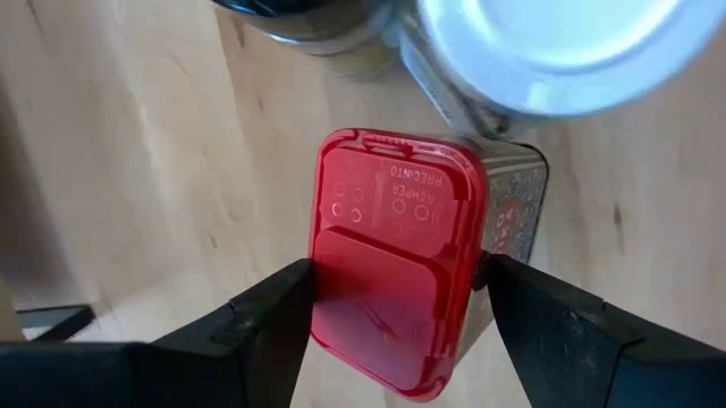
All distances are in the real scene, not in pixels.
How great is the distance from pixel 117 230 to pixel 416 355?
183 mm

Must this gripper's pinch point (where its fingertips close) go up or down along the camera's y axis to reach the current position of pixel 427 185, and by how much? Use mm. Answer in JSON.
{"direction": "up", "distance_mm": 24}

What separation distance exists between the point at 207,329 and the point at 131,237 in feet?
0.543

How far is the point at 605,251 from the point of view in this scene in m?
0.175

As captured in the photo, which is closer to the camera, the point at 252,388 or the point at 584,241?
the point at 252,388

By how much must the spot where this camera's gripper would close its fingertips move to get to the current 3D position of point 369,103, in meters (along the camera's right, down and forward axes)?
(-0.009, -0.066, 0.058)

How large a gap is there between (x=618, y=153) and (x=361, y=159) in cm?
13.6

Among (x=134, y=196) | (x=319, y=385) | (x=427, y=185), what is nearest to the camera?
(x=427, y=185)

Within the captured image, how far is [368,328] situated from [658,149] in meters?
0.156

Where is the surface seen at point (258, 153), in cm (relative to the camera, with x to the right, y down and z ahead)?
(-5.2, -2.6, 17.8)

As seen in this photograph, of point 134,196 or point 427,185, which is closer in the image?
point 427,185

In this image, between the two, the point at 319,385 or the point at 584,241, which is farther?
the point at 319,385

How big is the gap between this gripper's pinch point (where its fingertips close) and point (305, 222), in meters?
0.086

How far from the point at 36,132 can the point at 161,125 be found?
2.68 inches

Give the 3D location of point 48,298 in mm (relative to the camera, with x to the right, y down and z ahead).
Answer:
(-184, 53, 211)

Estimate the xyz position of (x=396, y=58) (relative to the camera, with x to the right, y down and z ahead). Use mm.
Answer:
(13, -64, 159)

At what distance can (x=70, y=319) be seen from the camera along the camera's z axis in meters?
0.206

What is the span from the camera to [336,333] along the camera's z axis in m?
0.100

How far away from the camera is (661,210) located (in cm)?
16.8

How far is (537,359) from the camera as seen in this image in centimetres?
8.0

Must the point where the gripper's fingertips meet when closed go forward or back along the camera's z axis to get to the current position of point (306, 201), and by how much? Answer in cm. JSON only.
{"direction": "forward", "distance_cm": 7.3}

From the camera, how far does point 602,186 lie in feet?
0.550

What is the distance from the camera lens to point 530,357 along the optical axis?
83 millimetres

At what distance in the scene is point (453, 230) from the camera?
0.081 meters

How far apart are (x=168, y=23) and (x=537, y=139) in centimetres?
17.6

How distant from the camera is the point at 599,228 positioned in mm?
173

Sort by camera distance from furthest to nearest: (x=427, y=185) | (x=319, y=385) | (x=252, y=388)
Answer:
1. (x=319, y=385)
2. (x=427, y=185)
3. (x=252, y=388)
